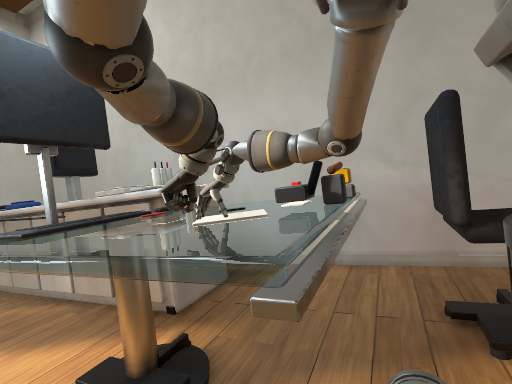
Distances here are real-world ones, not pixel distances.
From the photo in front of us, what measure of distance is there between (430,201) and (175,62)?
3.070 metres

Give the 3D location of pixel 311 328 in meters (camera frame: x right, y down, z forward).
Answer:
(0.314, 0.772, 1.539)

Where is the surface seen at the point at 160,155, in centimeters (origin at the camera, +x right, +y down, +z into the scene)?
(-121.6, -46.5, 346.6)

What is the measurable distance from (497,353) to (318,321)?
0.798m

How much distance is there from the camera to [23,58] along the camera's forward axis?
1339 millimetres

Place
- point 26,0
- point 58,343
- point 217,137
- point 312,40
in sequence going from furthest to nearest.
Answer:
point 26,0 > point 312,40 > point 58,343 > point 217,137

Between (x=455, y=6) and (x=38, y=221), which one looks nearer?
(x=455, y=6)

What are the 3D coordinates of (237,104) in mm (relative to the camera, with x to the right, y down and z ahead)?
(-200, -945, 2938)

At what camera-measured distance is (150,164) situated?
3.552m

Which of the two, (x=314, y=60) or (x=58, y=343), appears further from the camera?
(x=314, y=60)

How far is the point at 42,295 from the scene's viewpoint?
268.3 centimetres

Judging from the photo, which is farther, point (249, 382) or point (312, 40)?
point (312, 40)

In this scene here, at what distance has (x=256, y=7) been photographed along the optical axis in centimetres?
276.3

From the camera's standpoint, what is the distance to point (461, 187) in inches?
45.18

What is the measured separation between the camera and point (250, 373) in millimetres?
1232

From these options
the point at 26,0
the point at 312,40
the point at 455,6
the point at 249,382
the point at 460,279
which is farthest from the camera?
the point at 26,0

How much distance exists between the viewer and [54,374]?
140.7 centimetres

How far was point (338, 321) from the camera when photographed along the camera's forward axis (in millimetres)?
1578

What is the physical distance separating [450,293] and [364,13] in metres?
1.965

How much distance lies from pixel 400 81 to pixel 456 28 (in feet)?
1.647

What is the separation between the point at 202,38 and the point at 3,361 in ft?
10.553

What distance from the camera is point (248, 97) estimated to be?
113.23 inches

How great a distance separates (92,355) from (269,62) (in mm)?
2751
